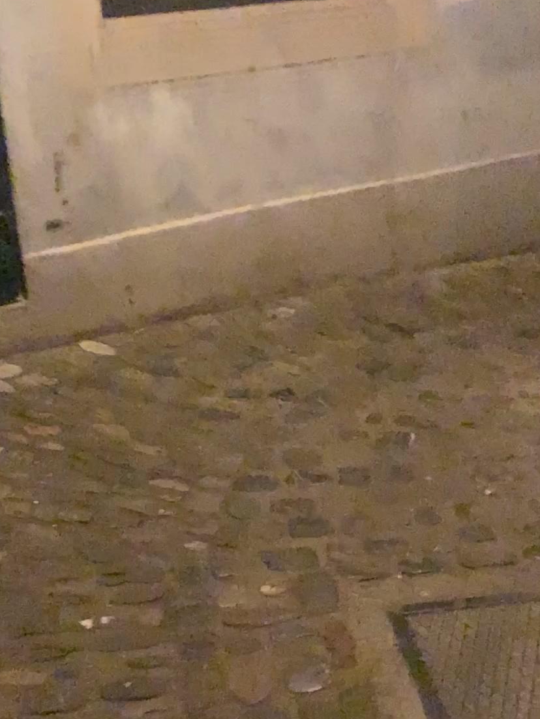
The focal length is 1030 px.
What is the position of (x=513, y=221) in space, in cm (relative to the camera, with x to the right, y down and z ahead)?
(99, -56, 424)

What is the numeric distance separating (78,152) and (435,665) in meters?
1.91

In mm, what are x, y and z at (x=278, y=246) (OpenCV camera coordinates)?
(30, -393, 3580)

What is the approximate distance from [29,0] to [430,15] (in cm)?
150

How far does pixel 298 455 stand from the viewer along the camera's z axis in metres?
2.55

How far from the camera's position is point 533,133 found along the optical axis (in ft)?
13.7

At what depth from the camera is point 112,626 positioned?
1.96 metres

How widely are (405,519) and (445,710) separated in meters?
0.58

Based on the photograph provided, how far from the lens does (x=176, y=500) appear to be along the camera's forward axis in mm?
2377

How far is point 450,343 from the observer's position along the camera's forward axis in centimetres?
321

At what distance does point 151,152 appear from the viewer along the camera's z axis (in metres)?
3.22

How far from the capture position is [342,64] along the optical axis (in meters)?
3.55

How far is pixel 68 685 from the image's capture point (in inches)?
71.5

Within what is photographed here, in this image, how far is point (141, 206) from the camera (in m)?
3.25

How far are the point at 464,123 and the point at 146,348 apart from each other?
1.60 meters

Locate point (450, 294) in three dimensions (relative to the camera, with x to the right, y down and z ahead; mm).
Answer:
(639, -230, 3700)
